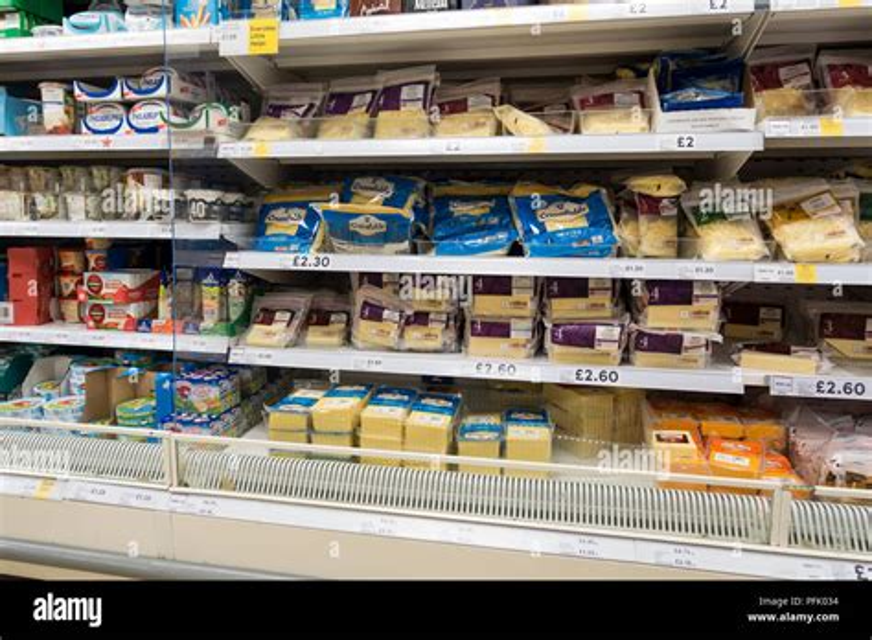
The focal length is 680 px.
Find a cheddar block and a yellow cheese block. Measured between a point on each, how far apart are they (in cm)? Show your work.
Cheddar block: pixel (528, 438), depth ~ 150.6 cm
Yellow cheese block: pixel (341, 409), depth ~ 156.2 cm
Gap in the image plane ~ 42.8 cm
Depth gap = 156.2 - 150.6 = 5.6 cm
Total distance = sqrt(gap in the image plane**2 + depth gap**2) = sqrt(42.8**2 + 5.6**2) = 43.2 cm
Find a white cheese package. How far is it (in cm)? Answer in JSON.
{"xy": [810, 221], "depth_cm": 145.1}
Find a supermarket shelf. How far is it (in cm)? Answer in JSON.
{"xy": [499, 148], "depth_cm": 148.0}
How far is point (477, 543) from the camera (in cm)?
130.8
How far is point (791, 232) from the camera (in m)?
1.45
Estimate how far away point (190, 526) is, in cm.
142.5
